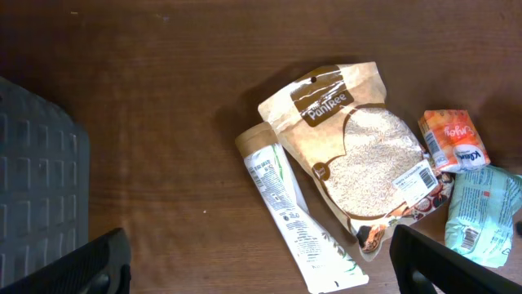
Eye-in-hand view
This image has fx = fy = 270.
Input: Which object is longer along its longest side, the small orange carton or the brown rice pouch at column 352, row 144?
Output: The brown rice pouch.
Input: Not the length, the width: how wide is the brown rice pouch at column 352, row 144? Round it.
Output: Roughly 0.13 m.
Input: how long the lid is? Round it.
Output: Roughly 0.05 m.
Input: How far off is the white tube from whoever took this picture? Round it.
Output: Roughly 0.30 m.
